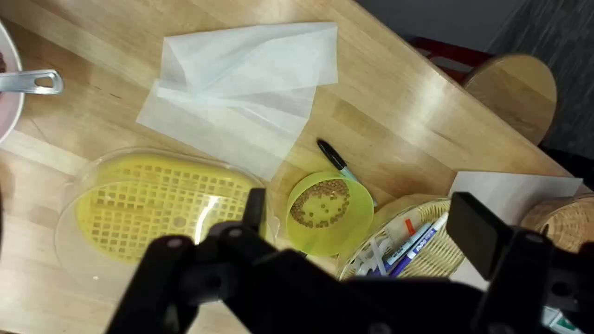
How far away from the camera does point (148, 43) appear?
39.7cm

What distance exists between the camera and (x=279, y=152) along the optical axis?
489mm

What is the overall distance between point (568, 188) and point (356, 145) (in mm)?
453

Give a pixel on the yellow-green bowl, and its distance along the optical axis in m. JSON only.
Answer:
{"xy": [327, 239], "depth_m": 0.554}

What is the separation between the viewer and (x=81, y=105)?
0.410 meters

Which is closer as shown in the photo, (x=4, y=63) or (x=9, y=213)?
(x=4, y=63)

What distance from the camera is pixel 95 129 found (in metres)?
0.425

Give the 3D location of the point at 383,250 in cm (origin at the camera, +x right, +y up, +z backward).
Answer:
(14.4, -14.0, -58.1)

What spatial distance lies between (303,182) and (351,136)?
0.099 metres

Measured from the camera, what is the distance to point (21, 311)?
51.5 centimetres

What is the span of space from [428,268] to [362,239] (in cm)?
17.6

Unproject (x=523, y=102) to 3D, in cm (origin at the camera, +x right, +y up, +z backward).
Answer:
(57.3, 16.8, -86.9)

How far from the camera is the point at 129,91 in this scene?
413 millimetres

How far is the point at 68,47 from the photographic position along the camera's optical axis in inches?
15.12

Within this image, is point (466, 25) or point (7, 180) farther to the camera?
point (466, 25)

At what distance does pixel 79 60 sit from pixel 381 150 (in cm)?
41.6

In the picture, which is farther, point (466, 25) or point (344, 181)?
point (466, 25)

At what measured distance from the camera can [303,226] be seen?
0.546 metres
